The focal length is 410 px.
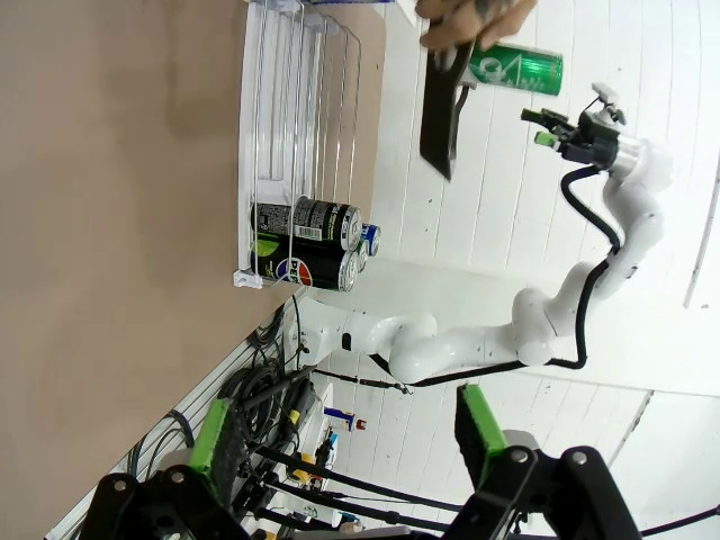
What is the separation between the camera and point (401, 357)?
1.025 m

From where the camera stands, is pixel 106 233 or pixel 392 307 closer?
pixel 106 233

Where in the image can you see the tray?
[438,114]

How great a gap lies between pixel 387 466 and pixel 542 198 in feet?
6.906

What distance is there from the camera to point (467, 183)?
197.4 centimetres

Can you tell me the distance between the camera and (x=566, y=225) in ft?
6.263

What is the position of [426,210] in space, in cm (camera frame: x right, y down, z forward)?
(36.0, -32.7, 206.9)

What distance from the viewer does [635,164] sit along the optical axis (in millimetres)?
603

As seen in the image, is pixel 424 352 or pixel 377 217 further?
pixel 377 217

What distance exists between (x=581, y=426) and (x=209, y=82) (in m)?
2.762

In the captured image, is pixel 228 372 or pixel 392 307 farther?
pixel 392 307

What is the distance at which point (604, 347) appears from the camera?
202.6 centimetres

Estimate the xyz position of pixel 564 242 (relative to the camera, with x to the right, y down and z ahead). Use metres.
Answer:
(1.080, -0.165, 1.935)

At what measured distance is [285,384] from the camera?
1020 millimetres

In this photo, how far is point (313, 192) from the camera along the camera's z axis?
0.721m

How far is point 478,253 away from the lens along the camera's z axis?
2.065 m

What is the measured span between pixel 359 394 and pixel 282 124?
7.428ft

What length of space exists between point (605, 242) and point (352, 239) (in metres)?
1.917
